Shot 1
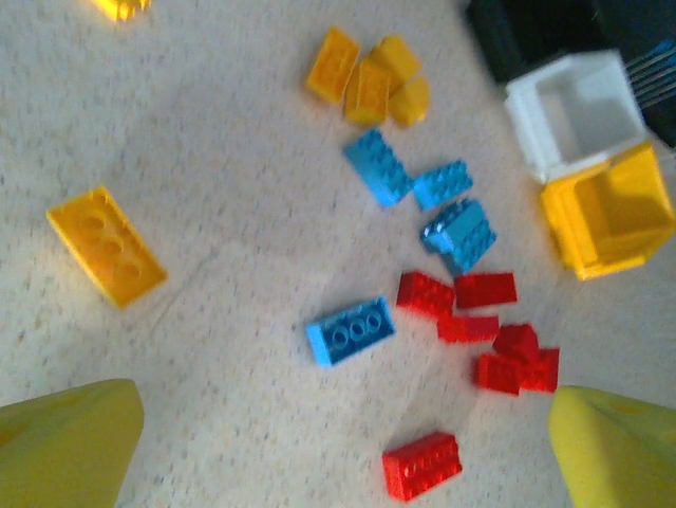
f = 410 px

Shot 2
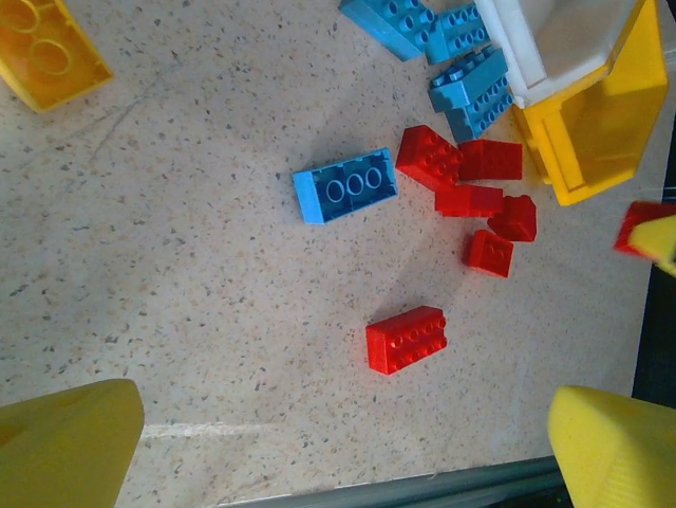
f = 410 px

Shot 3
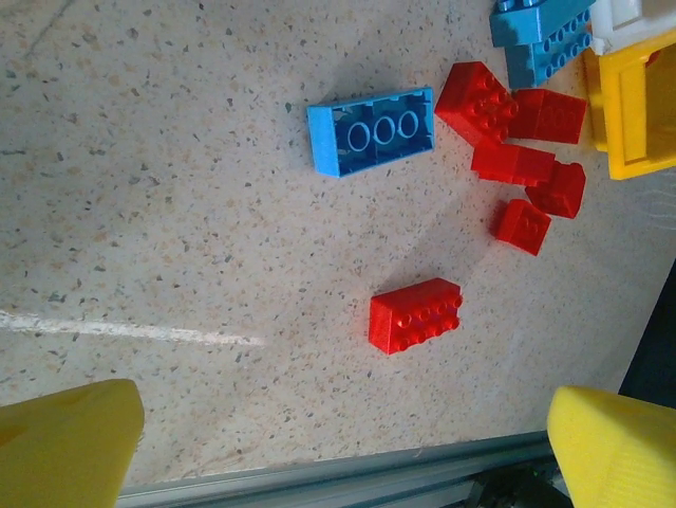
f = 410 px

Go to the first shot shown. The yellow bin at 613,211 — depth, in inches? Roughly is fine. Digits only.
23
